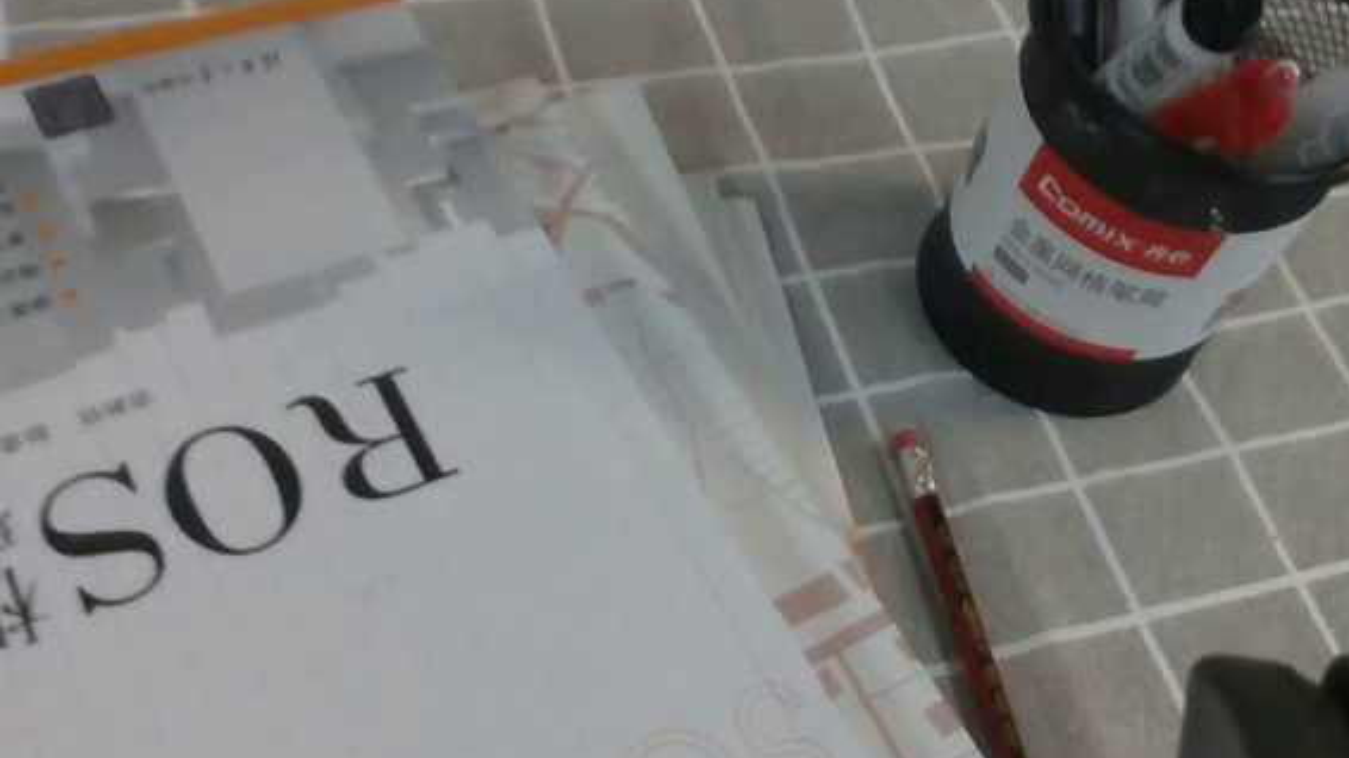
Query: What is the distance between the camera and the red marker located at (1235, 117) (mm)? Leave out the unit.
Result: 285
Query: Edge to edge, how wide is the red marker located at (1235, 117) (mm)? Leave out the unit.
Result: 17
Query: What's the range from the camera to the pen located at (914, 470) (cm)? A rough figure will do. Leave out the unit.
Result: 36
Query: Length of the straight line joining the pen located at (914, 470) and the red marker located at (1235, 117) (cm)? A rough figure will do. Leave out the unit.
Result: 11
